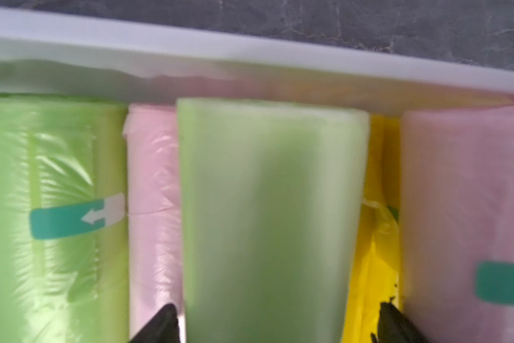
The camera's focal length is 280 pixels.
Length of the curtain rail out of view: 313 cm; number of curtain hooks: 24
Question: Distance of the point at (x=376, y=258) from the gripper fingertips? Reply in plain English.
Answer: Close to 1.6 inches.

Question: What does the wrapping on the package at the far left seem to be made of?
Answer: It seems to be made of thin, shiny plastic.

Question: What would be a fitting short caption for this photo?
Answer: Colourful wrapped packs in a container

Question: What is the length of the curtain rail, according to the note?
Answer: 313 cm

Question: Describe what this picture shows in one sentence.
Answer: A close-up of wrapped green, pink and yellow packages lined up side by side in a pale container, with a gripper's dark tips at the bottom edge.

